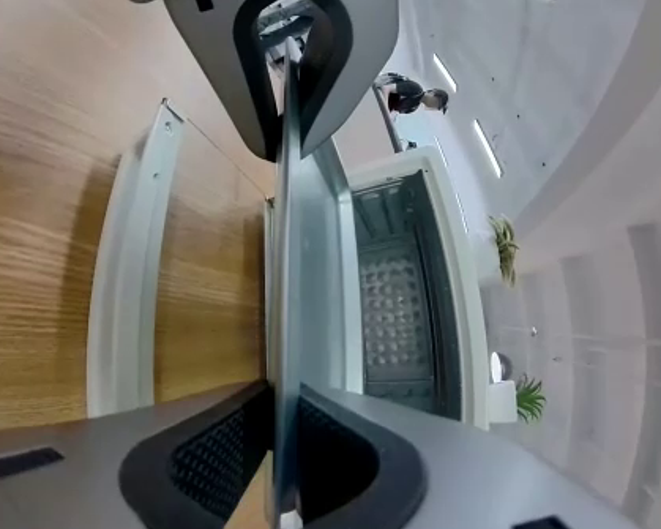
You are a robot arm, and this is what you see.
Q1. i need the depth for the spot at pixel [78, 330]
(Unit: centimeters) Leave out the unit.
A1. 10.0

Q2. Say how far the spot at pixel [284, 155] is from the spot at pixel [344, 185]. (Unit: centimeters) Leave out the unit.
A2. 18.8

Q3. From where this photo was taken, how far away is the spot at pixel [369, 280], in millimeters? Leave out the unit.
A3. 523

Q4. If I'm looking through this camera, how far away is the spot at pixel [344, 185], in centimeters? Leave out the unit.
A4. 30.2

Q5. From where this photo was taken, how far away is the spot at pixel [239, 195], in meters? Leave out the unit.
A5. 0.307

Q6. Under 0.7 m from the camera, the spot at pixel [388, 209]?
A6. yep

